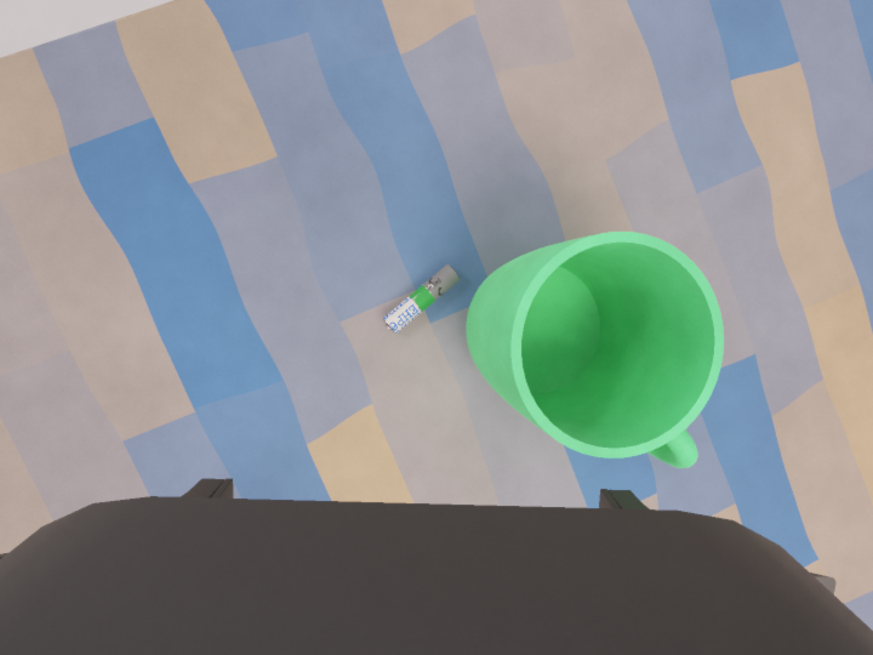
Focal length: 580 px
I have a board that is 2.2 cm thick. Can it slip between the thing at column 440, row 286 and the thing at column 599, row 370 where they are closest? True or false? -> False
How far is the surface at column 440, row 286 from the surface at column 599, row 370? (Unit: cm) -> 9.5
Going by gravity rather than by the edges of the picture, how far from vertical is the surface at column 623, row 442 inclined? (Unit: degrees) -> 2
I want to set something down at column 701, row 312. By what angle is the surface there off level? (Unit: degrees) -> 90
